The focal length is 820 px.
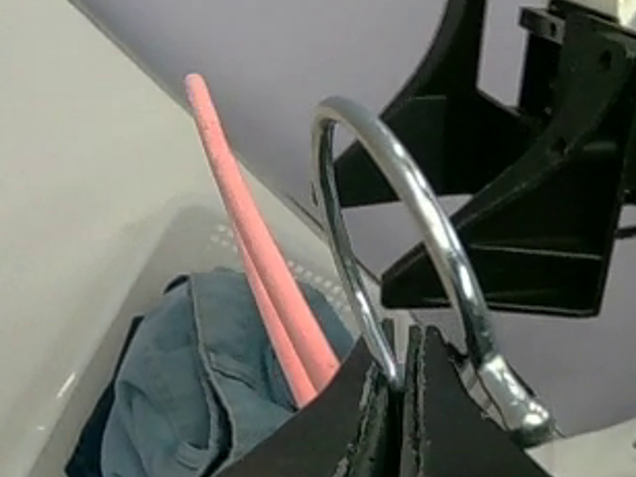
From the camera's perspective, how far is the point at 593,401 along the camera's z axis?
2.992 ft

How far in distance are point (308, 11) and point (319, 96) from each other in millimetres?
94

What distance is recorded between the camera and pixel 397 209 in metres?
0.947

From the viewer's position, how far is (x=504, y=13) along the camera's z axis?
30.08 inches

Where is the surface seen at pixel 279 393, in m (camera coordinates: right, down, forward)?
(-0.026, 0.112, 0.598)

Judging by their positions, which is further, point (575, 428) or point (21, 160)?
point (575, 428)

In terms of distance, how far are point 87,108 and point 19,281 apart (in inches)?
9.40

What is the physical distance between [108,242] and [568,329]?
0.497 metres

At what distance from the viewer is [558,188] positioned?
10.79 inches

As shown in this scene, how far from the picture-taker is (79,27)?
0.981m

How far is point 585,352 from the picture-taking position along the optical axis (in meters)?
0.888

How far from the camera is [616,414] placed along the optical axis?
35.45 inches

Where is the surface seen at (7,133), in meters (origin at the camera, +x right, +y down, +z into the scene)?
(-0.299, -0.102, 0.843)

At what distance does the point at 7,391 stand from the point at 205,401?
0.210 metres

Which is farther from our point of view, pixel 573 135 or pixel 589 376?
pixel 589 376

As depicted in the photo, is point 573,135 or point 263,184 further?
point 263,184

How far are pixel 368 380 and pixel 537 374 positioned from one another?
0.880 metres

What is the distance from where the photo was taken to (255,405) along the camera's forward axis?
562 mm

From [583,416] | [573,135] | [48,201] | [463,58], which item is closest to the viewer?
[573,135]

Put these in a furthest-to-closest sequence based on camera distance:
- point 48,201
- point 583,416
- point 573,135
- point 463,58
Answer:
point 583,416, point 48,201, point 463,58, point 573,135

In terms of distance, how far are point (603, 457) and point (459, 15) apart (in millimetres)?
364

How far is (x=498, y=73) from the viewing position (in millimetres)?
793

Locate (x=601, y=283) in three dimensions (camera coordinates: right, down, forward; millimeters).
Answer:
(104, 17, 287)
